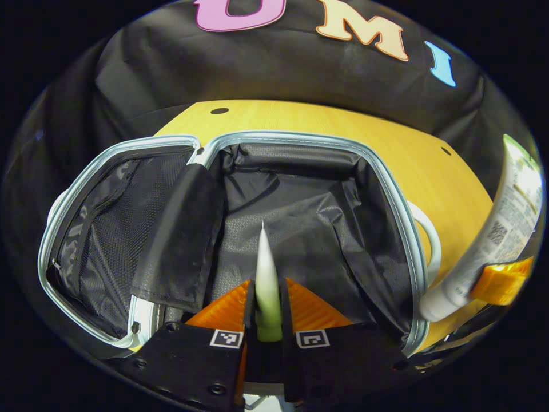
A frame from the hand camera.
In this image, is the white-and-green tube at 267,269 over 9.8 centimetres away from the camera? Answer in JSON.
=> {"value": true}
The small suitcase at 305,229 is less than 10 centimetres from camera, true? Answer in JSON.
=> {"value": false}
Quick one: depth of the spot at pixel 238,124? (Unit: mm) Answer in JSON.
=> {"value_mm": 419}
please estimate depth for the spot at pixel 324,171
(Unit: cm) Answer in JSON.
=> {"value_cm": 25.1}
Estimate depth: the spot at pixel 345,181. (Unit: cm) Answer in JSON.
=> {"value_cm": 25.5}
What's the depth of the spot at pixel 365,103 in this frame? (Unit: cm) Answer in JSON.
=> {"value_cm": 50.5}
